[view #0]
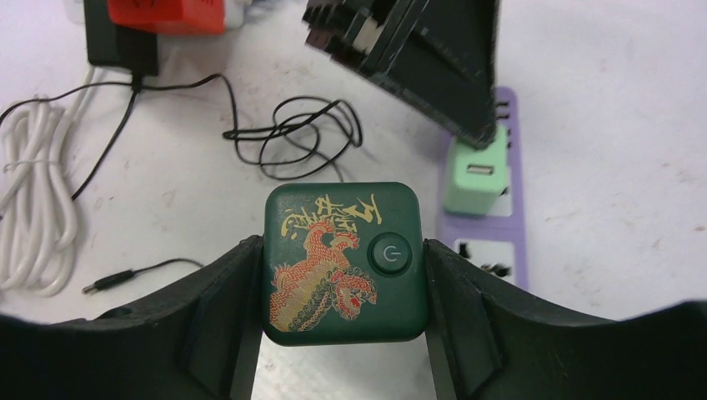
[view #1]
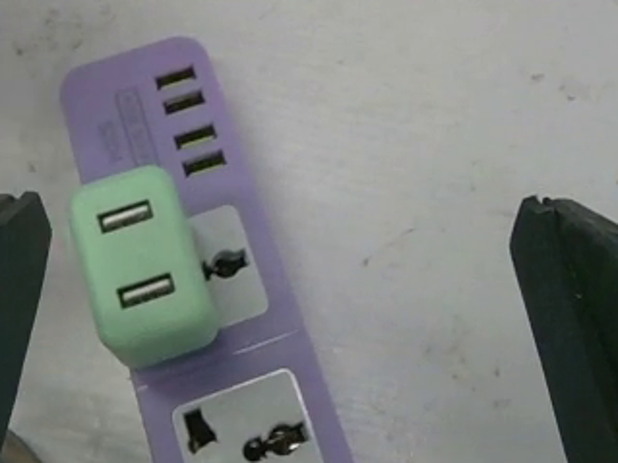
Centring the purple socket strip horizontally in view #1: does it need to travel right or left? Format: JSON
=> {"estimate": "right"}
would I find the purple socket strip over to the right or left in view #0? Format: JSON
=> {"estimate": "right"}
